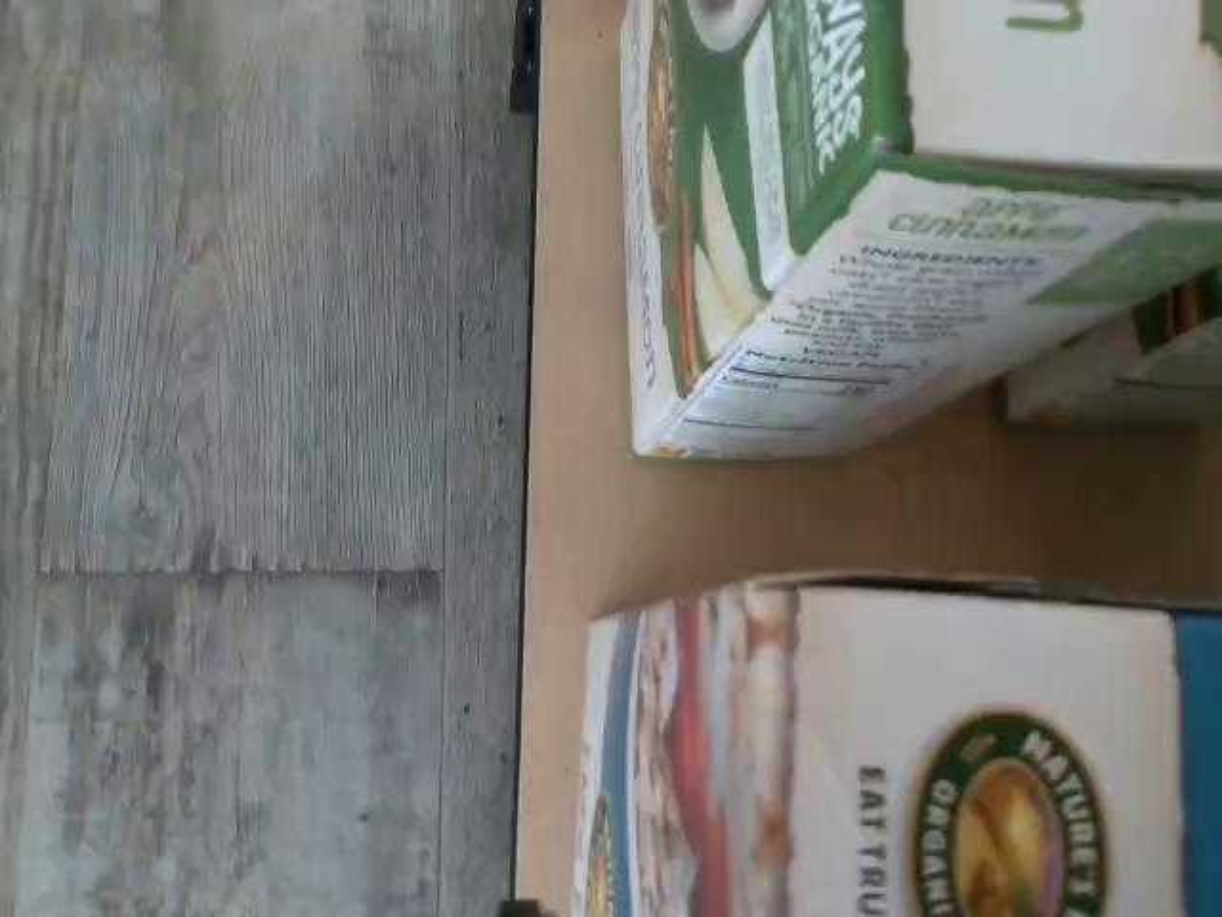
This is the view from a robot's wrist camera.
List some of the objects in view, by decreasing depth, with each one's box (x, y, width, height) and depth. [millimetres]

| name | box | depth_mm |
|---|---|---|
| green and white box | [1006, 271, 216, 153] | 269 |
| green and white box | [621, 0, 601, 457] | 148 |

